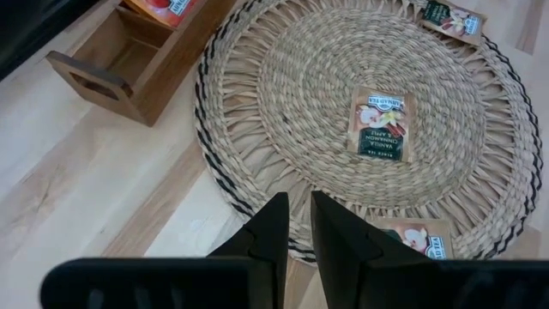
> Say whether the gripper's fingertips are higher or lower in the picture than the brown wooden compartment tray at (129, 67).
lower
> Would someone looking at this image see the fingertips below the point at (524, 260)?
no
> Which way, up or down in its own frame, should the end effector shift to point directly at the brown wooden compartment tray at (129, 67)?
up
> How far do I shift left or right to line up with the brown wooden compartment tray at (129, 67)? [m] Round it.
0.16 metres left
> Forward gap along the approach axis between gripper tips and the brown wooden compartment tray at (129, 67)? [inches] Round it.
8 inches
